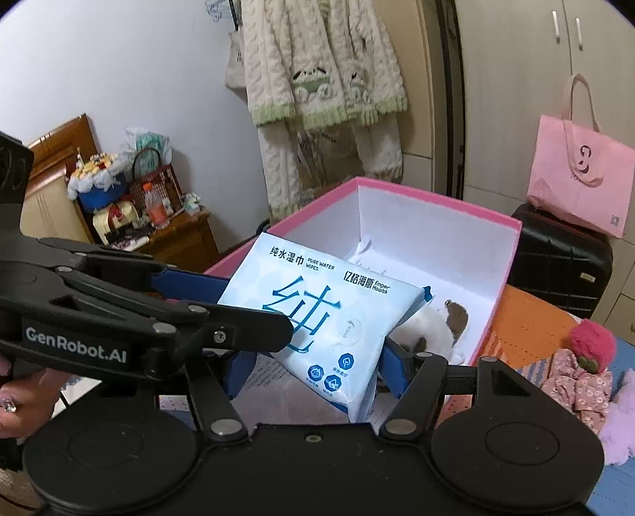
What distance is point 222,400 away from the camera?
6.8cm

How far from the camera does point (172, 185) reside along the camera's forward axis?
1031 mm

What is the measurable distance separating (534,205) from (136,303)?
0.908 meters

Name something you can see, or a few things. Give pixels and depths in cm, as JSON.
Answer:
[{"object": "black suitcase", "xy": [559, 262], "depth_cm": 57.4}, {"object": "box", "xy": [435, 199], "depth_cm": 28.7}, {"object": "white-and-brown plush", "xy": [436, 326], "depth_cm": 22.0}]

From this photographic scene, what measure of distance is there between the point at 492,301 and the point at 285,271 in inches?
10.19

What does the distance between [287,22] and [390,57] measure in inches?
14.82

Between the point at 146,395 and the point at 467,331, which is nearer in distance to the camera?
the point at 146,395

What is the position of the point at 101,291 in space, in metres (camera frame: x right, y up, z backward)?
(-0.071, -0.006, -0.081)

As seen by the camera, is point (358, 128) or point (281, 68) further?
point (358, 128)

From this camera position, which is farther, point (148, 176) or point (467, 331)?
point (148, 176)

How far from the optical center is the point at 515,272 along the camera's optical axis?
27.41 inches

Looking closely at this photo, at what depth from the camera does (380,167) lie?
1.120 m

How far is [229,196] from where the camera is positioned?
1.434m

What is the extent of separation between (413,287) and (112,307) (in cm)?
12.3

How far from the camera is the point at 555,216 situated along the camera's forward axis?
0.604 meters

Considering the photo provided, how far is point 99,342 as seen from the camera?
62 mm

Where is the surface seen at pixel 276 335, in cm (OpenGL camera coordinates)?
(-1.6, -2.7, -12.6)

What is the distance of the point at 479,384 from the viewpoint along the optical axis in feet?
0.231
